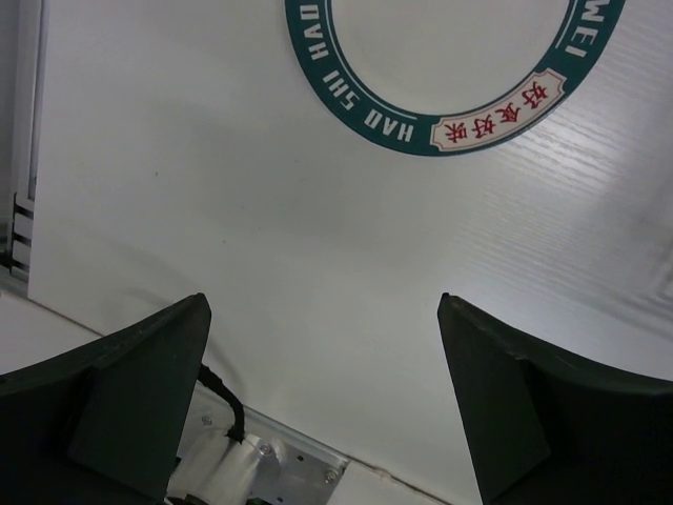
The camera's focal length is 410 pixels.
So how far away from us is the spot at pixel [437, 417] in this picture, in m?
Roughly 0.332 meters.
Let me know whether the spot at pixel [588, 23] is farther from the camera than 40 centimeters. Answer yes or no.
no
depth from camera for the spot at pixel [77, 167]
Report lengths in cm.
Somewhere near 32.9 centimeters.
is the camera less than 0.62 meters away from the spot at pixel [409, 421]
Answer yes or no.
yes
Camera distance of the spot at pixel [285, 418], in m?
Looks like 0.367 meters.
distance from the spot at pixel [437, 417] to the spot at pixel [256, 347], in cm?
Approximately 16.0 centimeters.
